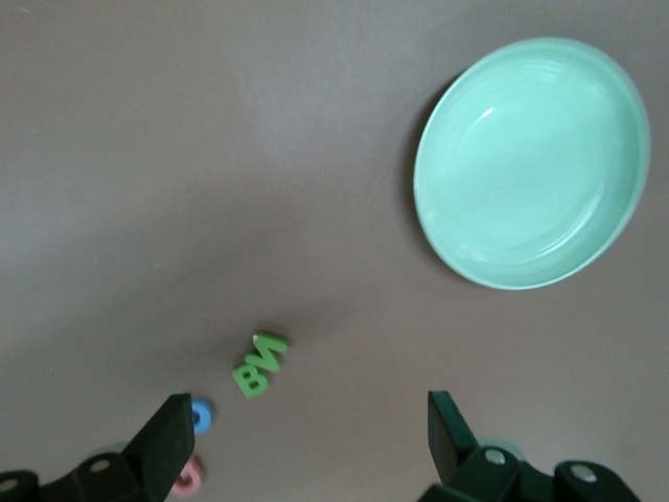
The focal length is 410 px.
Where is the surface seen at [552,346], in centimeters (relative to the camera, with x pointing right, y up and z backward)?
(21.3, -9.3, -39.7)

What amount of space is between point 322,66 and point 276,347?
0.237 m

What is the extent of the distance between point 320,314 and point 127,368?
17.7 cm

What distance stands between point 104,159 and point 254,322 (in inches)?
7.01

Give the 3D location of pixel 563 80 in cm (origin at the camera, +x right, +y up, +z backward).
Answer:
(18.5, 14.1, -32.7)

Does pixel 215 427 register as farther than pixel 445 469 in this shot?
Yes

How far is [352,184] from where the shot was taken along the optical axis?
337 millimetres

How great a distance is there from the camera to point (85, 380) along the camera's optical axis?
13.93 inches

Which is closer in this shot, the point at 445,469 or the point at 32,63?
the point at 445,469

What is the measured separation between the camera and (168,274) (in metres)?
0.338

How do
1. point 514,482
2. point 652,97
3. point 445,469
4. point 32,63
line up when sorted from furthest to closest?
point 652,97
point 32,63
point 445,469
point 514,482

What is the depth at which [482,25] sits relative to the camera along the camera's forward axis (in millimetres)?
316

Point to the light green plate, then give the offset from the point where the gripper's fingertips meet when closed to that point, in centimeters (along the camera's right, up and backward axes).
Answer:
[531, 163], offset (17.8, 13.6, -18.1)

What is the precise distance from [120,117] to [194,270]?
13.0 cm

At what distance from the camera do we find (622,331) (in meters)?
0.401

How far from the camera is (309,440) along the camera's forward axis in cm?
39.4

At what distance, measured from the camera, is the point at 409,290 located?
0.366 m

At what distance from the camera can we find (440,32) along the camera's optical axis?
0.314 metres
